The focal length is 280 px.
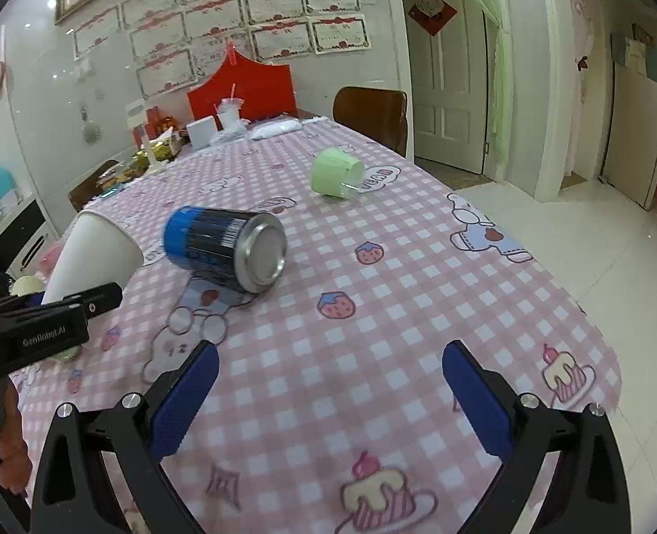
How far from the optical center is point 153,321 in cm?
22.5

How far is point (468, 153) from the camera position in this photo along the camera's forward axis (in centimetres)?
192.5

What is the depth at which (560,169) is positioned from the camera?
4.729 feet

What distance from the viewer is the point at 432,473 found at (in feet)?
0.36

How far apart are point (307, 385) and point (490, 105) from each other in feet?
7.27

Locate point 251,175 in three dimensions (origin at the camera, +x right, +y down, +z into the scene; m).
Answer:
(-0.136, -0.159, 0.457)

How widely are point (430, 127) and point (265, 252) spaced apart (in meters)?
2.35

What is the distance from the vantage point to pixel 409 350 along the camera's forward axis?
0.568 ft

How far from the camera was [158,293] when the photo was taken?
254 millimetres

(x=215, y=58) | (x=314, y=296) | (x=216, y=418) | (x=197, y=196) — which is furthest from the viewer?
(x=215, y=58)

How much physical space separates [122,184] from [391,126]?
78.4 centimetres

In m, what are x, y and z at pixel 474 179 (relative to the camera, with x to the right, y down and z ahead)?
(1.150, -0.685, 1.904)

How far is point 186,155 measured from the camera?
2.367 ft

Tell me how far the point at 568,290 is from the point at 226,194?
1.51m

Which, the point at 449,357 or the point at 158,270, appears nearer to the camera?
the point at 449,357

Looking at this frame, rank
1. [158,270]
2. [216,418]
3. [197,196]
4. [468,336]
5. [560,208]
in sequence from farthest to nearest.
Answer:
1. [560,208]
2. [197,196]
3. [158,270]
4. [468,336]
5. [216,418]

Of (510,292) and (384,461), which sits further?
(510,292)

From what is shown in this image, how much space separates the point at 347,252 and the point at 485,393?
0.20 metres

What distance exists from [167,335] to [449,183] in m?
2.11

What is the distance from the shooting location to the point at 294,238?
29.0 centimetres

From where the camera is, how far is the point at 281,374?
6.84 inches

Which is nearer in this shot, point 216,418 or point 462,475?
point 462,475

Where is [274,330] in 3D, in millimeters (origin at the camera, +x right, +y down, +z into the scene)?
(-41, 48, 203)
